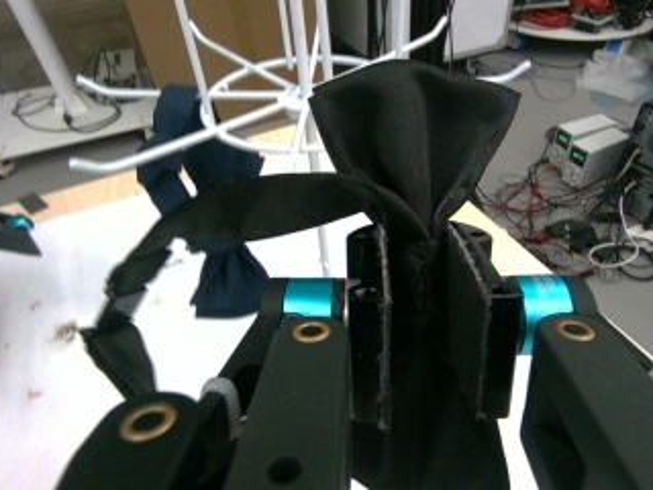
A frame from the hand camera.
Operator: Tell me: pixel [235, 323] or pixel [121, 223], which is nearer the camera?
Robot: Pixel [235, 323]
Operator: Determine whether pixel [19, 466] or pixel [549, 137] is closer to the camera.
Robot: Pixel [19, 466]
Operator: Identify the one closer to the camera: pixel [64, 284] or pixel [537, 192].
Robot: Pixel [64, 284]
Operator: Give me the depth of pixel [56, 454]. Give it in cm.
Robot: 31.5 cm
